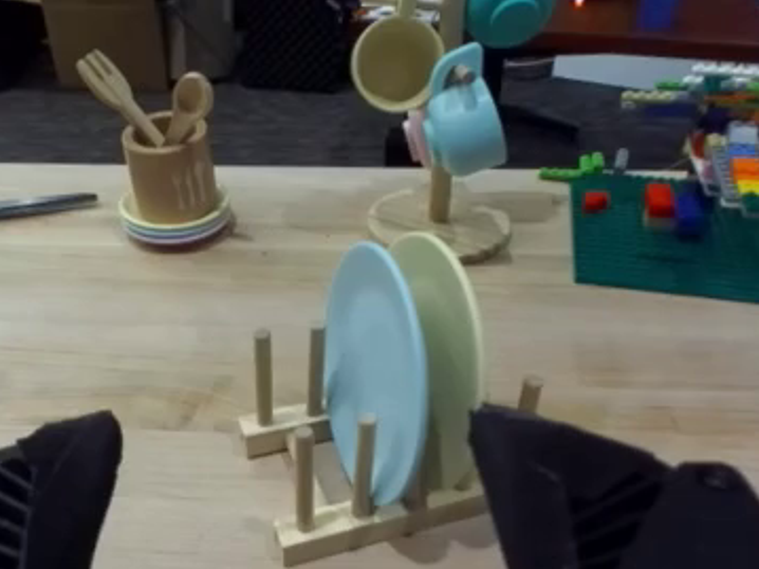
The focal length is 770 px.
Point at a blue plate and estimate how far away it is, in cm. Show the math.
Pixel: (373, 343)
Edge pixels: (376, 244), (376, 502)
Size in pixels = 502 − 244 = 258 px
Physical size ≈ 10.9 cm
Distance = focal length × physical size ÷ size in pixels = 770 × 10.9 ÷ 258 = 32.5 cm
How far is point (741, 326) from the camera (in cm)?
46.5
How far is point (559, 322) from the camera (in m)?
0.473
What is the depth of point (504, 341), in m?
0.459
